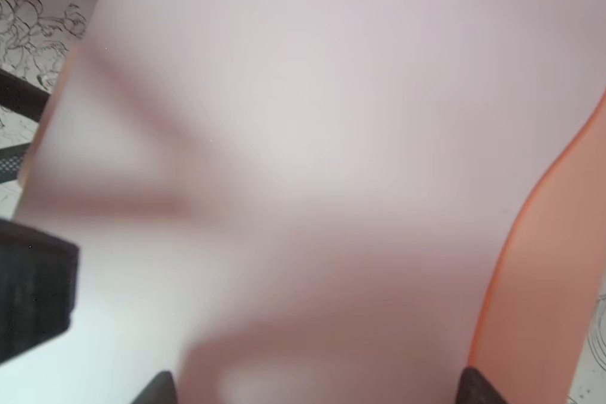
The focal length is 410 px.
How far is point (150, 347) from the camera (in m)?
0.103
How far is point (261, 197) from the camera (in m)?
0.102
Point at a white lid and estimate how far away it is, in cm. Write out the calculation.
Pixel: (341, 62)
Edge pixels: (38, 136), (587, 330)
Span in the image = √((587 − 38)² + (330 − 136)²) = 582 px
Physical span ≈ 14.8 cm
Depth = focal length × physical span ÷ span in the image = 410 × 14.8 ÷ 582 = 10.4 cm
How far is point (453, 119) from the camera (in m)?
0.102
